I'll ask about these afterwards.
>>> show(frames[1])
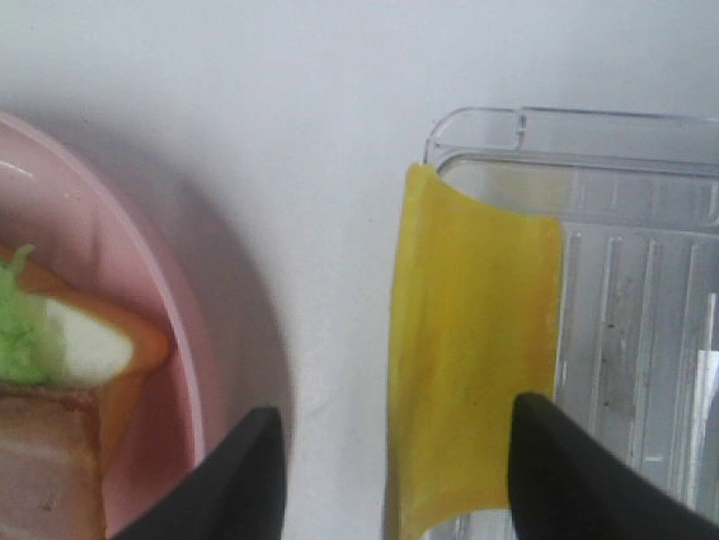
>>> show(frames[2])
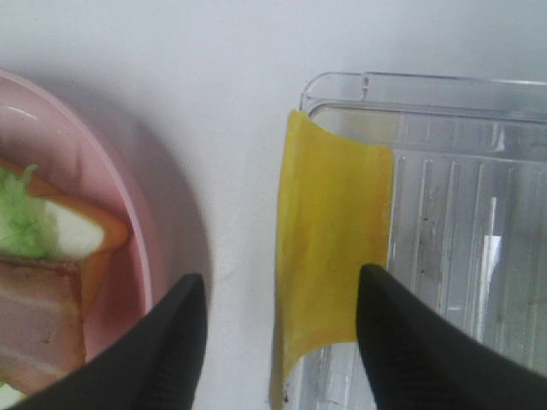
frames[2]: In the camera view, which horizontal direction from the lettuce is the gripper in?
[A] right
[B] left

[A] right

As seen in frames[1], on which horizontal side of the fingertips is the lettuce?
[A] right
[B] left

[B] left

